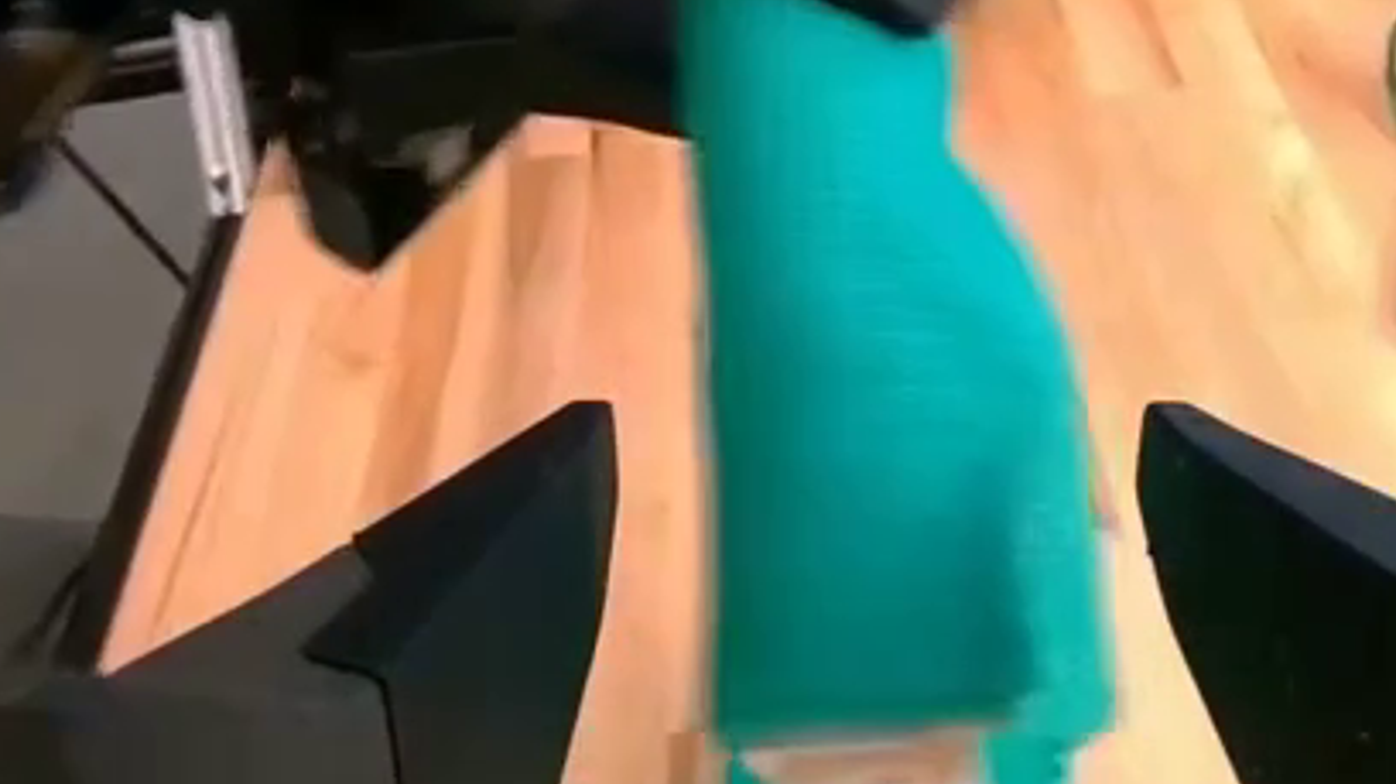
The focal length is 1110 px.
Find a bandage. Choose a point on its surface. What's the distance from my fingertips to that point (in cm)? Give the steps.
Where the fingertips would meet: pixel (887, 445), depth ≈ 10.9 cm
Bandage: pixel (860, 392), depth ≈ 9.9 cm
Ahead = object depth − fingertip depth = 9.9 − 10.9 = -1.0 cm
Right of the fingertips ≈ -0.3 cm
Down from the fingertips ≈ -0.6 cm
Distance = √(ahead² + right² + down²) = √((-1.0)² + (-0.3)² + (-0.6)²) = 1.2 cm
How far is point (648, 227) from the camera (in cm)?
54.1
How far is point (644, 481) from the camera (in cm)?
45.5
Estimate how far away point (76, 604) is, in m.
0.451
